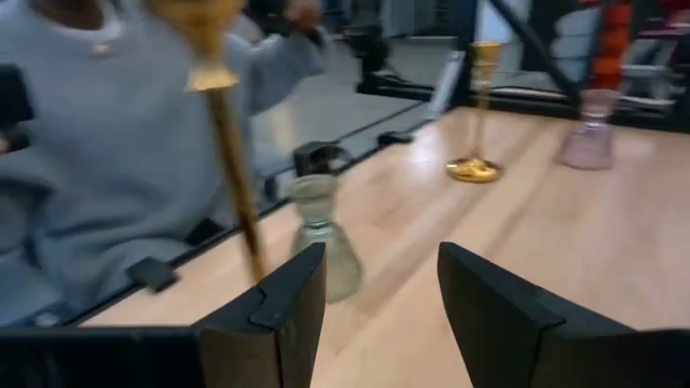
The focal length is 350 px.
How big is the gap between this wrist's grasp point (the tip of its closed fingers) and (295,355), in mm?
46

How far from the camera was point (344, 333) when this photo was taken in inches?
10.09

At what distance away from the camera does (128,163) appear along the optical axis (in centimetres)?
60.1

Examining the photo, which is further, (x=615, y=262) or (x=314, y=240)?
(x=615, y=262)

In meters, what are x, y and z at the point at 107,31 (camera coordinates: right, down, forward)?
(-0.373, -0.257, 0.538)

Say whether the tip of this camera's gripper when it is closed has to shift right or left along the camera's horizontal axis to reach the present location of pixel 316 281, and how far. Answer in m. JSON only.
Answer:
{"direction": "left", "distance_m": 0.018}

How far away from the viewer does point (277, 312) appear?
6.3 centimetres

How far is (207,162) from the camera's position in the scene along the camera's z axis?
716 millimetres

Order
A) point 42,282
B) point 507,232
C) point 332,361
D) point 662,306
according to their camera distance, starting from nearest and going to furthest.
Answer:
point 332,361, point 662,306, point 507,232, point 42,282

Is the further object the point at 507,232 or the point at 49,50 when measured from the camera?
the point at 49,50

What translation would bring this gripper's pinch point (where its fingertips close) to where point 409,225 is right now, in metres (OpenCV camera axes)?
(0.055, 0.013, 0.261)

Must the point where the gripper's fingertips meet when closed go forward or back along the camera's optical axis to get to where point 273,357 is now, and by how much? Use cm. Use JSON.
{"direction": "back", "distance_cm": 5.2}

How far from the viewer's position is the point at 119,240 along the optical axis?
0.63m

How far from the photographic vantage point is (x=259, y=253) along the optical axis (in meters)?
0.11

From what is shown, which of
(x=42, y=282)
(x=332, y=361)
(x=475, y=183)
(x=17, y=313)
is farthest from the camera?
(x=42, y=282)

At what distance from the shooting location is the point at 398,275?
1.003 feet

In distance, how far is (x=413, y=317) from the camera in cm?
26.5

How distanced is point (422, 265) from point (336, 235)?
8.7 centimetres

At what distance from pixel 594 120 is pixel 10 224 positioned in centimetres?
89.4

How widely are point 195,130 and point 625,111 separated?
0.77m

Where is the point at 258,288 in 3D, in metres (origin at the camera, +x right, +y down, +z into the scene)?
(-0.019, 0.019, 0.074)

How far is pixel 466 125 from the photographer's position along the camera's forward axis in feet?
2.08

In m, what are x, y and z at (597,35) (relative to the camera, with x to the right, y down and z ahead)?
(1.525, -0.982, 2.098)

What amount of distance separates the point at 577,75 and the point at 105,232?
2686 mm

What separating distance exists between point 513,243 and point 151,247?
23.62 inches

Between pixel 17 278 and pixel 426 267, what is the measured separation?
64.0 centimetres
